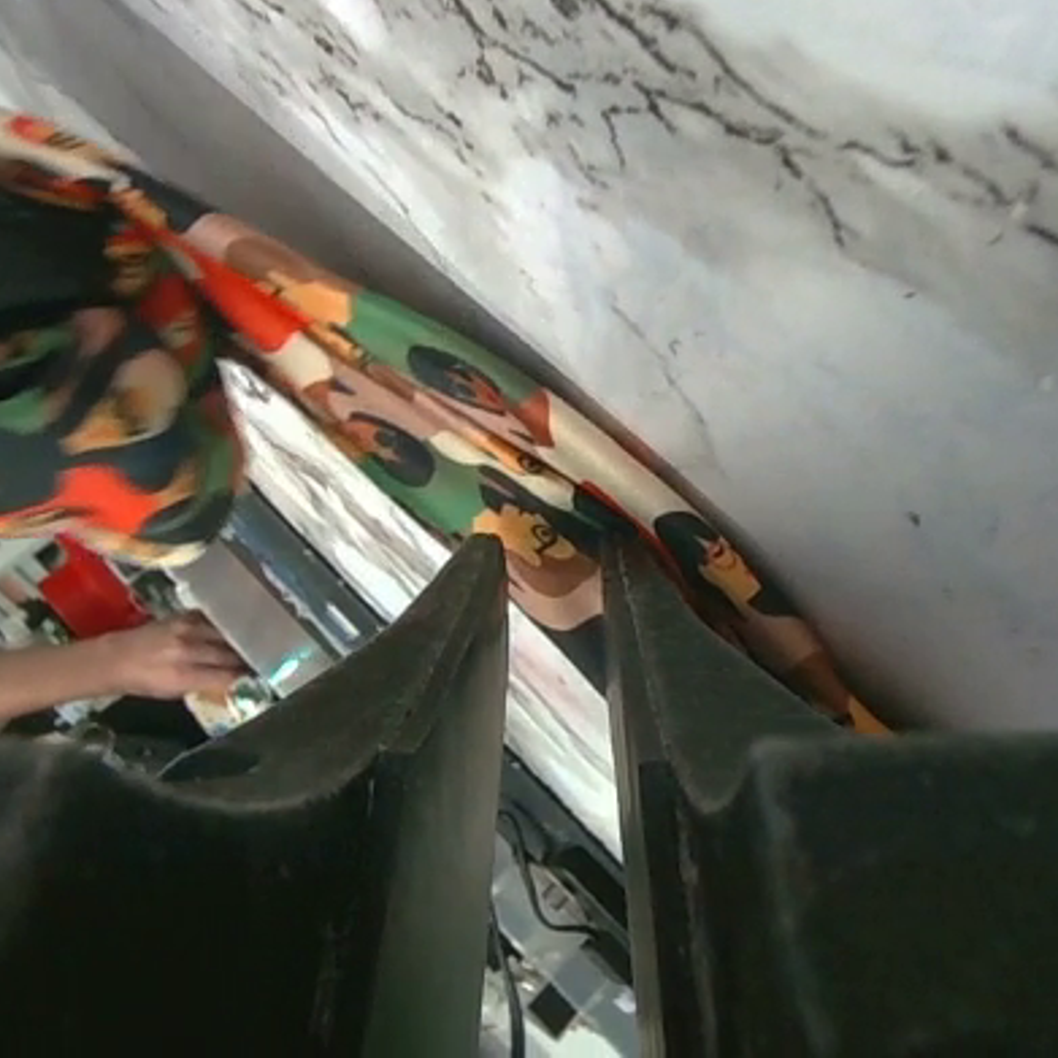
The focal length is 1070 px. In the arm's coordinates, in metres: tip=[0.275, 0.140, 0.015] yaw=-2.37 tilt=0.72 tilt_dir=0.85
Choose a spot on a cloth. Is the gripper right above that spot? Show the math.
Cloth: pixel (87, 428)
Where the gripper would land: (570, 543)
Offset right in the picture ≈ -0.056 m
Offset up in the picture ≈ 0.015 m
Picture right, in the arm's axes = (cos(yaw), sin(yaw)) = (cos(-2.37), sin(-2.37)) = (-0.717, -0.697)
Picture up, in the arm's axes = (-sin(yaw), cos(yaw)) = (0.697, -0.717)
Move = offset right × picture right + offset up × picture up = -0.056 × (-0.717, -0.697) + 0.015 × (0.697, -0.717) = (0.051, 0.028) m
Goal = tip + move = (0.275, 0.140) + (0.051, 0.028) = (0.326, 0.168) m
Length of the move = √(0.051² + 0.028²) = 0.058 m
Lined up (within 0.02 m)? 0.058 ≥ 0.02, so no
